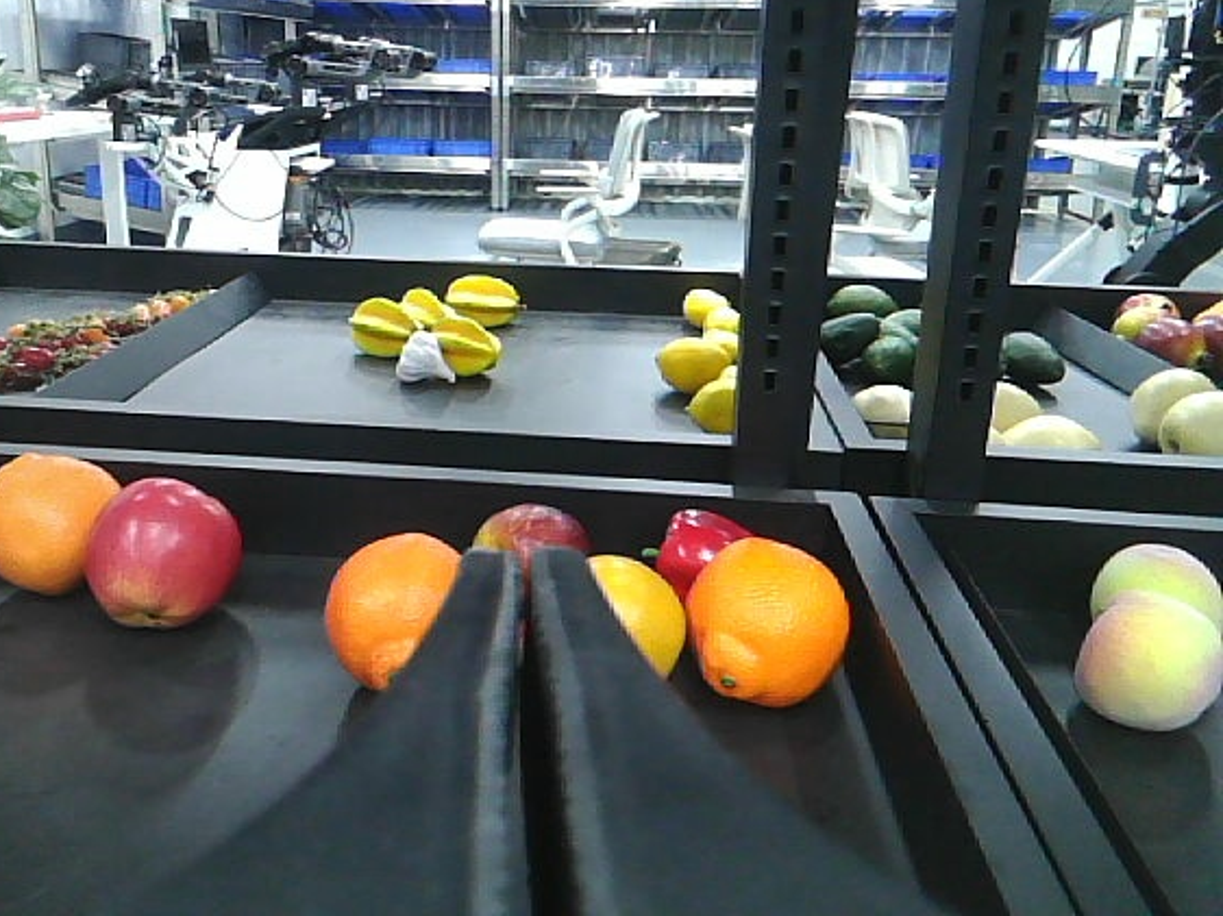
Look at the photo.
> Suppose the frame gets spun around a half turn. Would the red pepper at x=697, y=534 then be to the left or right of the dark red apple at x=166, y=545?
left
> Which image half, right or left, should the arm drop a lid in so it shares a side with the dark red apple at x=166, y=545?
left
